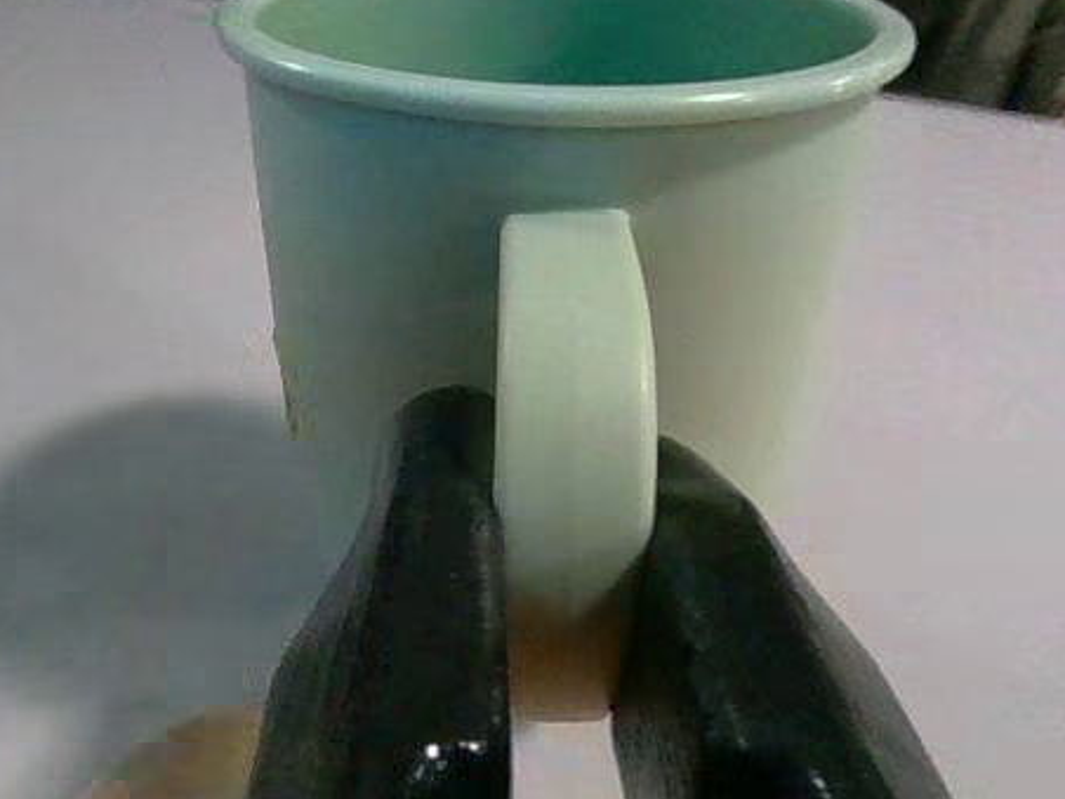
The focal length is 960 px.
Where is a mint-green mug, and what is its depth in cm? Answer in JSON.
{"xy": [554, 173], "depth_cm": 9.7}
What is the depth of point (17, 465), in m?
0.201
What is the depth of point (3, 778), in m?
0.146
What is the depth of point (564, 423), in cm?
7.2
